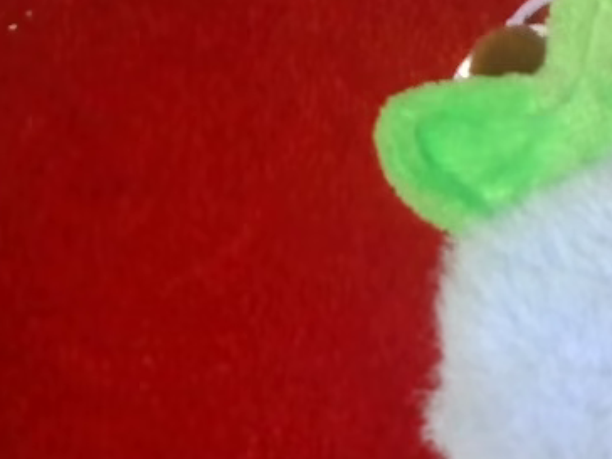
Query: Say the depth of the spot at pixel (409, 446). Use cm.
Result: About 15.0 cm
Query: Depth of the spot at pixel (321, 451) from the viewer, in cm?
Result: About 15.2 cm
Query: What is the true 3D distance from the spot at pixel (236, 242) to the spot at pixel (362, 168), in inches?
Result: About 0.9 in
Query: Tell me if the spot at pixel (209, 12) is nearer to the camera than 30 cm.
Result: Yep
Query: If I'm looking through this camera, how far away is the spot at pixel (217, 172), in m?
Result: About 0.165 m
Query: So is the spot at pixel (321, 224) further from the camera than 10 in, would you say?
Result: Nope
